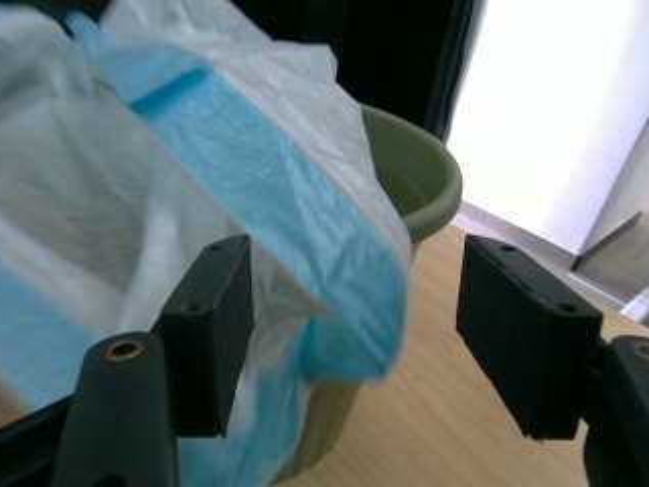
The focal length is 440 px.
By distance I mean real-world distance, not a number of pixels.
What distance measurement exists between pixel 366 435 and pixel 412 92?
1405mm

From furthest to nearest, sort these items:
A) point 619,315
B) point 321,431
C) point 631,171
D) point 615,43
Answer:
point 631,171 > point 615,43 > point 619,315 > point 321,431

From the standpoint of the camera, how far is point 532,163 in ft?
5.73

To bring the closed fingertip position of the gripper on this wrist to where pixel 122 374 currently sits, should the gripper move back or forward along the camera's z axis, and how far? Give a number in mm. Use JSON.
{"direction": "back", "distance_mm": 54}

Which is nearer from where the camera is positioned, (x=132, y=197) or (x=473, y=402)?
(x=132, y=197)

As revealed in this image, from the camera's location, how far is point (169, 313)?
0.07 metres

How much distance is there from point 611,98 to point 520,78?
319mm

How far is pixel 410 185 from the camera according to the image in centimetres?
26.4

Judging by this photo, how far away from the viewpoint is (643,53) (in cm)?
140.4

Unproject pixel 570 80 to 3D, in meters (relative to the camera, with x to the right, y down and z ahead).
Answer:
(0.869, -0.576, 1.560)

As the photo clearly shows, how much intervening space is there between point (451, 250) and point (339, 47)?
4.278ft

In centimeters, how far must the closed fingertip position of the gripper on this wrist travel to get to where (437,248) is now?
45.8

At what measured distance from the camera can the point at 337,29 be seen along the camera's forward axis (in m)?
1.58

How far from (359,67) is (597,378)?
5.514 ft

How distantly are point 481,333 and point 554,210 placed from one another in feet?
6.14

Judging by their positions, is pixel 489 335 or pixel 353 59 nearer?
pixel 489 335

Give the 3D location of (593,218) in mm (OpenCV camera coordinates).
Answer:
(1006, -95, 1660)

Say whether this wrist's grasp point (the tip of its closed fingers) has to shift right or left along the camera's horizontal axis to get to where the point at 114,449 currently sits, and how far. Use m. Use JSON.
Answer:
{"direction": "left", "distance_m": 0.032}

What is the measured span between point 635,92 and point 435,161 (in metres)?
1.60

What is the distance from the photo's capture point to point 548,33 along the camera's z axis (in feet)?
5.11

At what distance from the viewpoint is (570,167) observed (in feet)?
5.42

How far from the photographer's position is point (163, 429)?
0.05 m

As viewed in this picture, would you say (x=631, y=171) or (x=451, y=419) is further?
(x=631, y=171)

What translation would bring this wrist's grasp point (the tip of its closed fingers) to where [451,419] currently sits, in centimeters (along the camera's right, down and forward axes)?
(8.9, 12.7, 22.4)

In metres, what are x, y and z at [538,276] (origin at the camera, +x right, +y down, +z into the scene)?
(0.040, 0.006, 0.083)

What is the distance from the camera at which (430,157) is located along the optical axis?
24.7 cm

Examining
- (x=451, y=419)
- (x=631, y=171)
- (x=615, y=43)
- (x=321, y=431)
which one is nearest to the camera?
(x=321, y=431)
